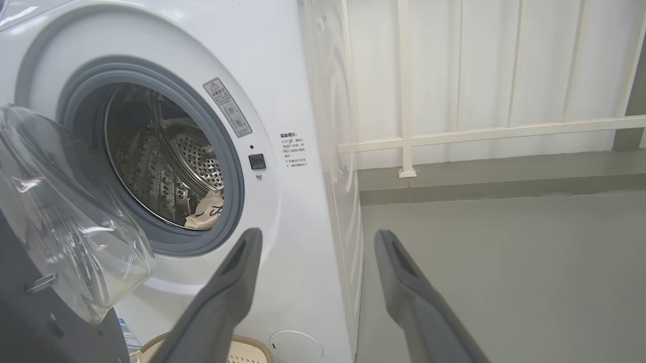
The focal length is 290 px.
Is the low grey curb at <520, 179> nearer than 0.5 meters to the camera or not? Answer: No
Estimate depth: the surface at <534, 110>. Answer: About 1.249 meters
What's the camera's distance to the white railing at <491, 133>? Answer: About 1.272 meters
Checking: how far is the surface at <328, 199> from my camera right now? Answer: About 0.426 meters
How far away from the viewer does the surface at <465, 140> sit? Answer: About 1.309 meters
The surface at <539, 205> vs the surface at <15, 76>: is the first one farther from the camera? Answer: Yes
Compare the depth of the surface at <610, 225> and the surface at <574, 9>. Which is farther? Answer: The surface at <574, 9>
